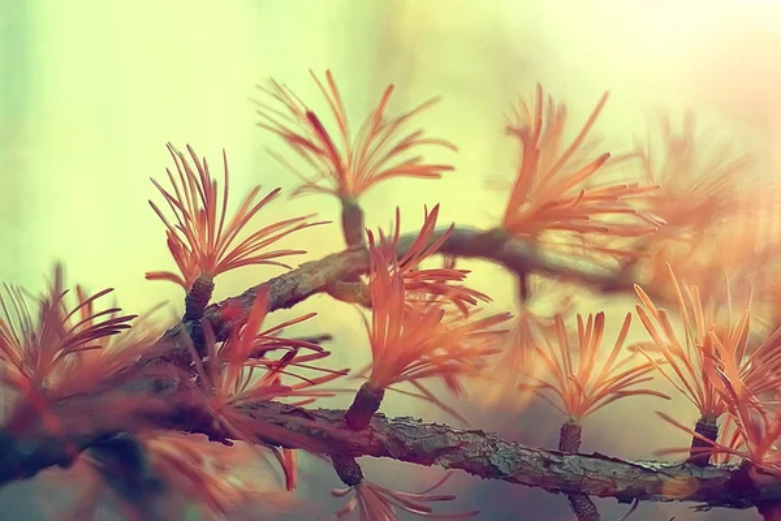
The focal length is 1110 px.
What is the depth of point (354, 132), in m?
0.24
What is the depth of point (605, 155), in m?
0.23
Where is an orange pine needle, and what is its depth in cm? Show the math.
Position in the image: (346, 149)
Edge pixels: (258, 123), (451, 167)
Size in the image = sqrt((451 - 258)^2 + (167 - 123)^2) = 198 px
Real size ≈ 4.2 cm
Depth = focal length * real size / size in the image = 1110 * 4.2 / 198 = 23.5 cm
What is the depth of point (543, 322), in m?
0.24
